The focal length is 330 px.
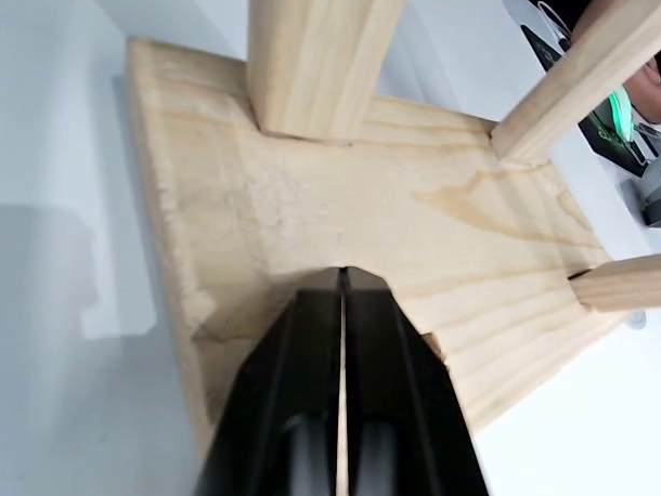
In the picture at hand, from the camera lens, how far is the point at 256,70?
10.1 centimetres

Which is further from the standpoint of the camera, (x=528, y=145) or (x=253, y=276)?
(x=528, y=145)

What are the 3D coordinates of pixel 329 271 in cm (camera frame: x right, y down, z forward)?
(0.0, 0.7, 9.2)

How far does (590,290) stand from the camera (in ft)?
0.571

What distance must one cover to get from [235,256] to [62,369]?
5.0 cm

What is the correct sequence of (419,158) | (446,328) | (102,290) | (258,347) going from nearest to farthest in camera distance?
(258,347) → (102,290) → (446,328) → (419,158)

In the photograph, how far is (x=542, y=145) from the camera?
0.603 feet

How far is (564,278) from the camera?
6.87 inches

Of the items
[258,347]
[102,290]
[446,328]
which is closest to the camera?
[258,347]

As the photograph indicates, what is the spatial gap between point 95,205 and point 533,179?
8.48 inches

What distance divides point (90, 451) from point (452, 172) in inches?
6.38

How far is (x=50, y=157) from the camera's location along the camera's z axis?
9.8 cm

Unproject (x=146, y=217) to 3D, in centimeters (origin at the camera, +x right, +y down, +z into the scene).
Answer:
(-5.3, -0.9, 9.7)

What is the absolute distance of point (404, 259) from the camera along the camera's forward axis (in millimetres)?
119

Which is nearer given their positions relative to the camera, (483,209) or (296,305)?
(296,305)

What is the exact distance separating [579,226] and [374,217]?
16.5cm

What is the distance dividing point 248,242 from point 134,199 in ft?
0.120

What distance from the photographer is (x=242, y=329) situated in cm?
8.5

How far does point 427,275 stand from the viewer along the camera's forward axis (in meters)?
0.122

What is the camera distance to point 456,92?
0.806 feet

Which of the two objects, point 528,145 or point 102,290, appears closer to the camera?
point 102,290

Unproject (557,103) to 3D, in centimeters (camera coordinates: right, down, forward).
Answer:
(11.0, -7.0, 16.2)

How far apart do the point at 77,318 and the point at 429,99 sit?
0.716 ft
